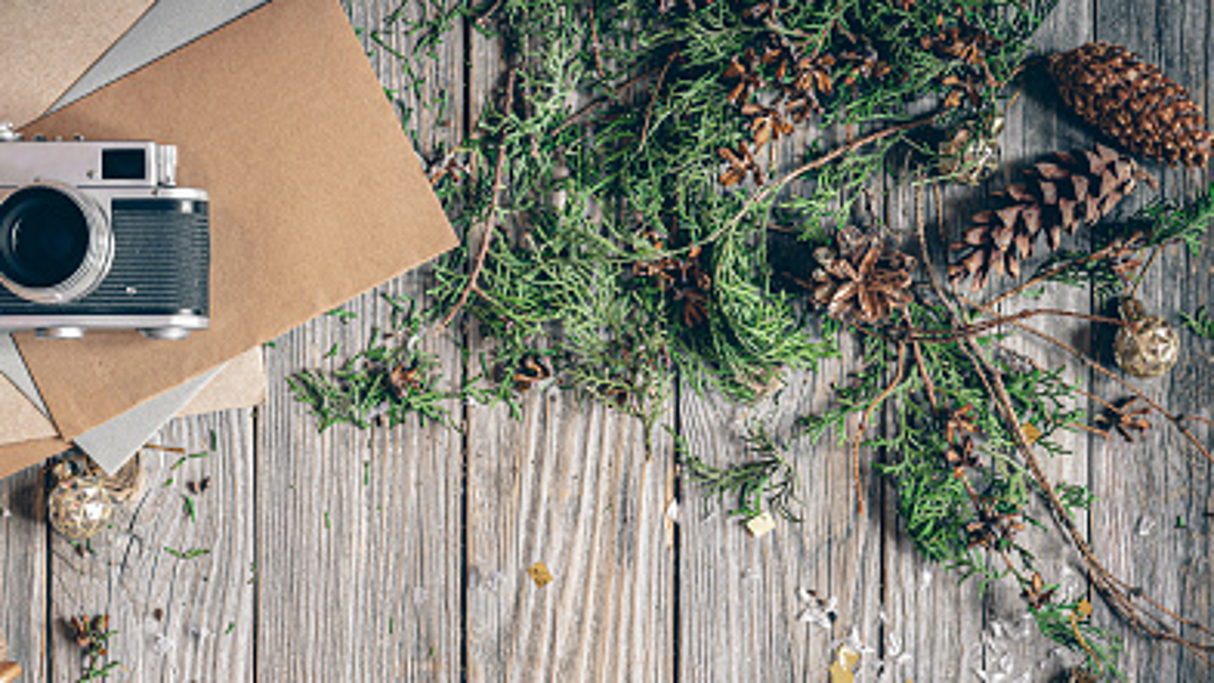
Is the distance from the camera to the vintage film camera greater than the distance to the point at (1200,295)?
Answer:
no
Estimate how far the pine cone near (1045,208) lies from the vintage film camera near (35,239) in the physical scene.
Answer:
about 16.7in
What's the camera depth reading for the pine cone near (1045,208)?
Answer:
about 19.2in
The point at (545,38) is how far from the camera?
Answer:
about 19.0in
